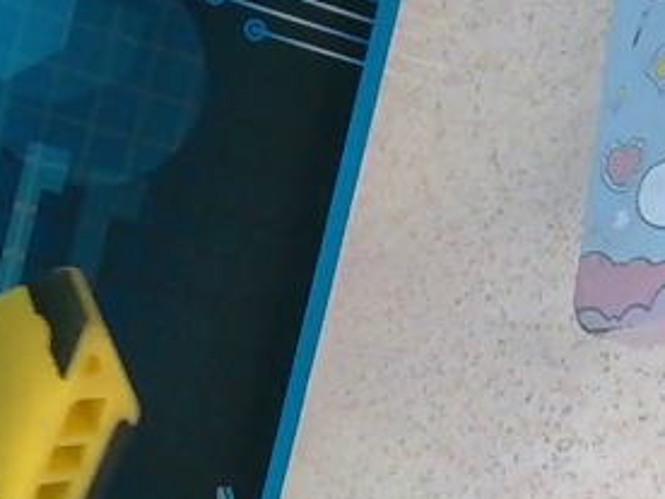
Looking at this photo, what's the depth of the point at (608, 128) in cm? 28.6 centimeters
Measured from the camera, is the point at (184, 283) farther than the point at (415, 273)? yes
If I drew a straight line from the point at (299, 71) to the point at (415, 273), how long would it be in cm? 28.2 centimeters
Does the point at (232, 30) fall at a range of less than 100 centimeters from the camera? yes
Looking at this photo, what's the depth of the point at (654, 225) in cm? 25.5 centimeters
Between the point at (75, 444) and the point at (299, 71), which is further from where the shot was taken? the point at (299, 71)
